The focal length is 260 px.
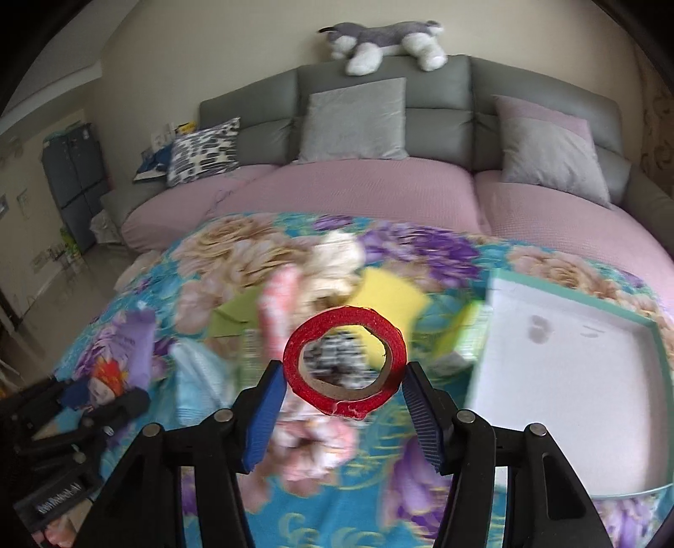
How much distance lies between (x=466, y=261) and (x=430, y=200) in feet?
0.760

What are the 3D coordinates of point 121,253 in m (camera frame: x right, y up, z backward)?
(-1.596, 0.320, -1.361)

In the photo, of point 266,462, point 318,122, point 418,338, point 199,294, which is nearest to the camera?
point 266,462

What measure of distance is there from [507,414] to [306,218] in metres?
0.447

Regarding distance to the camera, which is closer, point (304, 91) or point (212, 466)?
point (212, 466)

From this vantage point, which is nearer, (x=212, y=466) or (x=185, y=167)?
(x=212, y=466)

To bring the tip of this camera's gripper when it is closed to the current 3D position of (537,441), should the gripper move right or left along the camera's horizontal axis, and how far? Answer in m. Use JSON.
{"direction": "right", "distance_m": 0.057}

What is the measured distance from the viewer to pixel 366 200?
0.522 meters

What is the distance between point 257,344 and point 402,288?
14.8 cm

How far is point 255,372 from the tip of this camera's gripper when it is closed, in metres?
0.098

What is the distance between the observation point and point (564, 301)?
229mm

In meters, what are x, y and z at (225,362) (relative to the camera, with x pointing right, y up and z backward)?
(-0.115, -0.064, -0.233)

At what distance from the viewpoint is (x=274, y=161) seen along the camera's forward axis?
1.073 metres

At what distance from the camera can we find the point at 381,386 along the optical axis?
115 millimetres

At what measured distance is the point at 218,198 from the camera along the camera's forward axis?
2.445ft

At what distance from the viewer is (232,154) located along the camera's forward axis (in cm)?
104.9

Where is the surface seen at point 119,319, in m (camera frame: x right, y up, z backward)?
(-0.375, -0.036, -0.318)

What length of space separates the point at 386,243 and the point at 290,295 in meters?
0.224

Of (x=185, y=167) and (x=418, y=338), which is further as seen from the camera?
(x=185, y=167)

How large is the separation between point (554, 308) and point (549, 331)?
0.041 meters

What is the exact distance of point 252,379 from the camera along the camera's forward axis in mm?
189

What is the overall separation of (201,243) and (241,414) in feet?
1.582

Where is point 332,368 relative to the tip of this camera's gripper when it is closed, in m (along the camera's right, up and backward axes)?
(-0.008, -0.013, -0.050)

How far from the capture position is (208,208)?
2.427 feet

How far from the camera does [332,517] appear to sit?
5.45 inches

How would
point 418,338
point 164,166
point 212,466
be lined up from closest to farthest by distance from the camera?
point 212,466
point 418,338
point 164,166

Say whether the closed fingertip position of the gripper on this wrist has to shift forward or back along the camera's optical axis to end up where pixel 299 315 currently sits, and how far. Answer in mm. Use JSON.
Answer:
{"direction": "forward", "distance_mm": 76}
